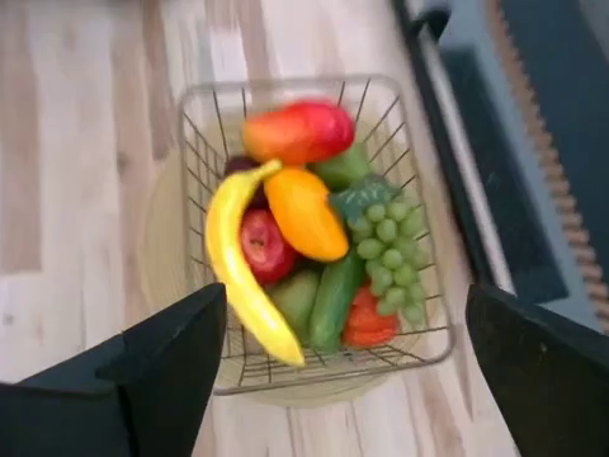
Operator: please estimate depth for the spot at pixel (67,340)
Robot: Approx. 0.429 m.
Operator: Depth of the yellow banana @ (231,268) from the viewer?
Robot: Approx. 0.359 m.
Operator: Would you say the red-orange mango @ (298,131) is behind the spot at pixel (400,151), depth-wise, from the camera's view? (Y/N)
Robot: N.
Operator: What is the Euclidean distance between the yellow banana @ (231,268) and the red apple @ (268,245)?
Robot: Approx. 0.047 m.
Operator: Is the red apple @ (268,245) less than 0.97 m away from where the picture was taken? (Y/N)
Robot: Y.
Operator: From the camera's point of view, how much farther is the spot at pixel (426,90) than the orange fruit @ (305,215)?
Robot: Approx. 0.193 m.
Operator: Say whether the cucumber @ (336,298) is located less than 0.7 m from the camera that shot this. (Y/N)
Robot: Y.
